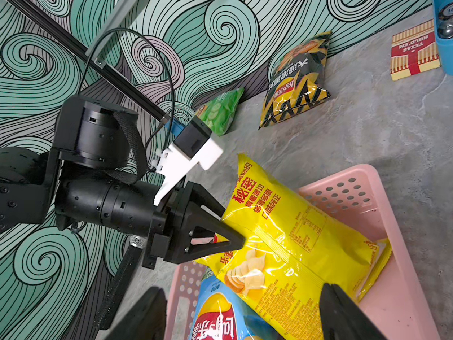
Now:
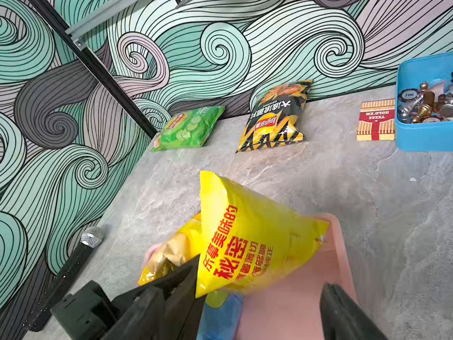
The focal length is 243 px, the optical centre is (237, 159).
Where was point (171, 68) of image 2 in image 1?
[184, 63]
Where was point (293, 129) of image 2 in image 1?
[314, 87]
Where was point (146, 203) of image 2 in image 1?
hidden
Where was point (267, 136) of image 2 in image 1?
[288, 103]
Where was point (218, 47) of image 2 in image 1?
[223, 25]
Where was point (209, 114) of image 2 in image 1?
[228, 99]
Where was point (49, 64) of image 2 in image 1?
[78, 87]
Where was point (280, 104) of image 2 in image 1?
[297, 65]
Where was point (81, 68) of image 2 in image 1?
[106, 85]
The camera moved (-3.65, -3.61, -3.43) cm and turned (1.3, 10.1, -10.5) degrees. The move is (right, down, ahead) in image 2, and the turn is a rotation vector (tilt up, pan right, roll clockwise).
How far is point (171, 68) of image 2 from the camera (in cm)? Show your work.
Match in image 1: (184, 63)
Lens distortion: small, but non-square pixels can throw off triangulation
Depth by eye: about 75.8 cm
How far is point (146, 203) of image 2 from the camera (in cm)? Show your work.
Match in image 1: hidden, so can't triangulate
Depth by eye: about 66.9 cm
